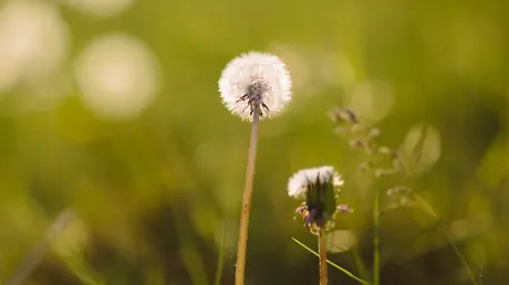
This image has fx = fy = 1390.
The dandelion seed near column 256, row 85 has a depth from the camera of 757 mm.
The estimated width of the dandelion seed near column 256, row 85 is 40 mm.
